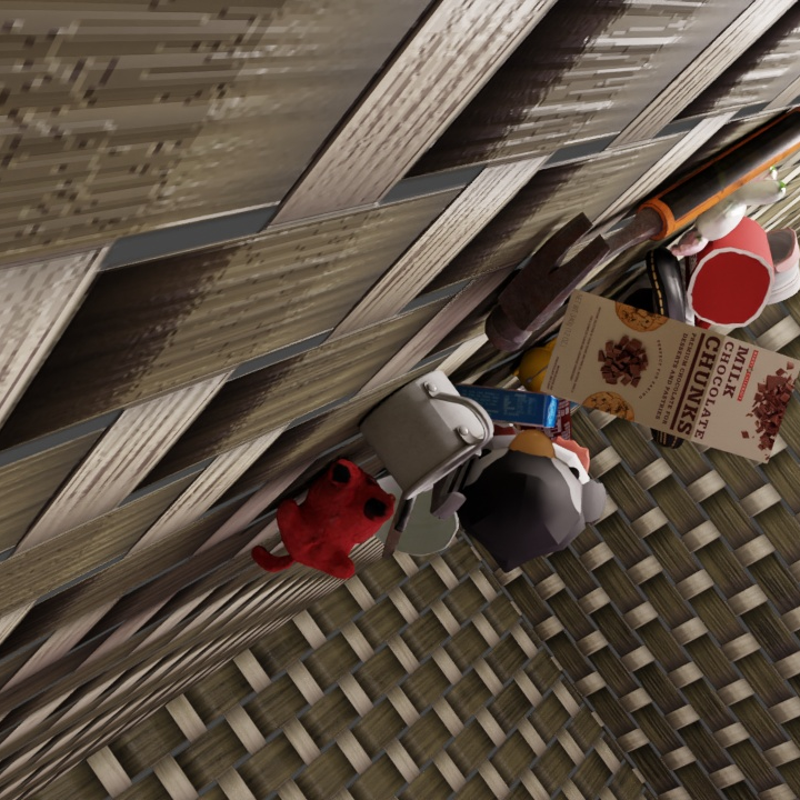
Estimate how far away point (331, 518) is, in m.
0.859
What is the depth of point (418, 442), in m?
0.747
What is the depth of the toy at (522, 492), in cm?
91.9
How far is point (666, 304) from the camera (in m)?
1.030
